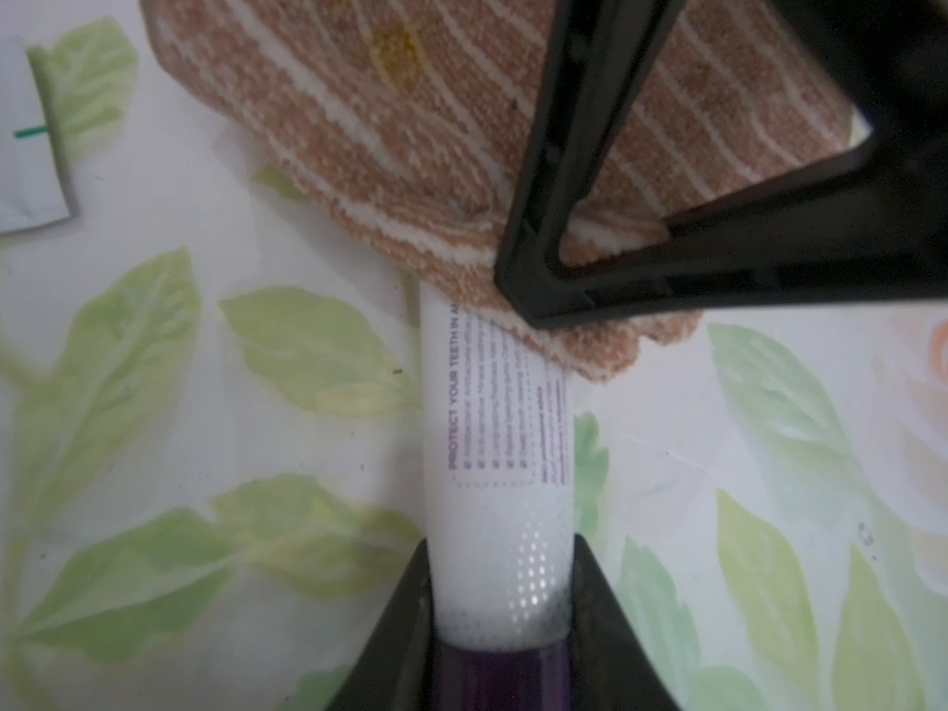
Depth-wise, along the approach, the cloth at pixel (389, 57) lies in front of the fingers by 5.4 centimeters.
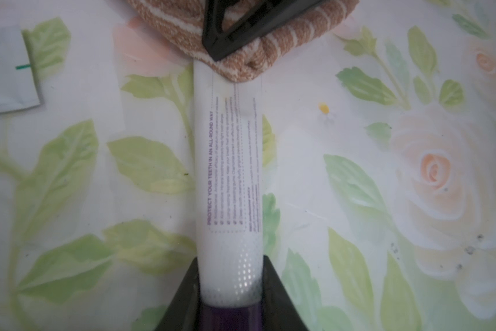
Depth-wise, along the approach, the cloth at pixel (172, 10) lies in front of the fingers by 7.9 centimeters.
